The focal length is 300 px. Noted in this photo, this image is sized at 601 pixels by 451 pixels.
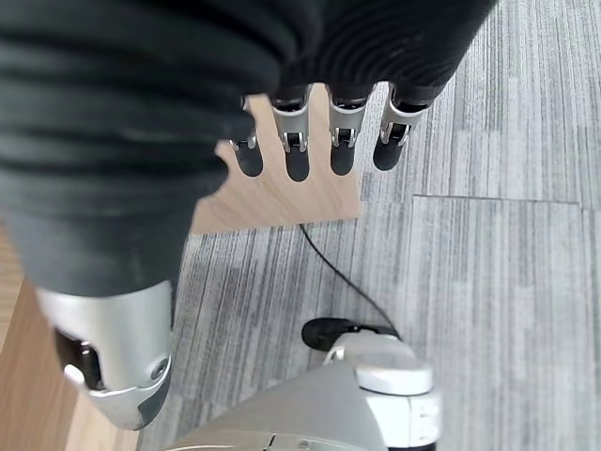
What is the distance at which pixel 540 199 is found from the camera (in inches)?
22.69

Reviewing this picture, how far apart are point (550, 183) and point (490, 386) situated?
15.87 inches

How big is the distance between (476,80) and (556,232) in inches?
14.04

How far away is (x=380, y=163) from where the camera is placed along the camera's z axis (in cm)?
18.0

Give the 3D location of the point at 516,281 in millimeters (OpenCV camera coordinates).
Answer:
(434, 78, 558)

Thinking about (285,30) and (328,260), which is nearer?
(285,30)

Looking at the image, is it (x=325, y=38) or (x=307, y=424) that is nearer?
(x=325, y=38)

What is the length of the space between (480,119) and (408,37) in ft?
2.337

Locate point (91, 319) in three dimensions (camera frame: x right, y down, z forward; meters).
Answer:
(-0.042, 0.017, 0.065)

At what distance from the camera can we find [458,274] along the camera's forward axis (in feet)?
1.906

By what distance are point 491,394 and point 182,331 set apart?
613 mm

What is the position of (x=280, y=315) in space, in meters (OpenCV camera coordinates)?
(-0.009, 0.160, 0.629)

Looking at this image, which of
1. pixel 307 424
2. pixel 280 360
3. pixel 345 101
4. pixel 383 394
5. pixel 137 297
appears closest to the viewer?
pixel 137 297

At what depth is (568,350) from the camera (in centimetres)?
51.8

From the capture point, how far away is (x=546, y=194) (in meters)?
0.575

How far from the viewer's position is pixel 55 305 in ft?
0.201

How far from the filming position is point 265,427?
15.8 cm

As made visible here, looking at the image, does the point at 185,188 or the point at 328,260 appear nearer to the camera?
the point at 185,188

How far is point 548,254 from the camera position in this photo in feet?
1.823

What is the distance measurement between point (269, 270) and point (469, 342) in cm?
40.8

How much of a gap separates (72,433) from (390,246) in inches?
28.47

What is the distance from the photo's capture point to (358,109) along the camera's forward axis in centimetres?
13.9

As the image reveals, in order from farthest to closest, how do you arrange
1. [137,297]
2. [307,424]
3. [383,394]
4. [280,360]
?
[280,360] > [383,394] > [307,424] > [137,297]
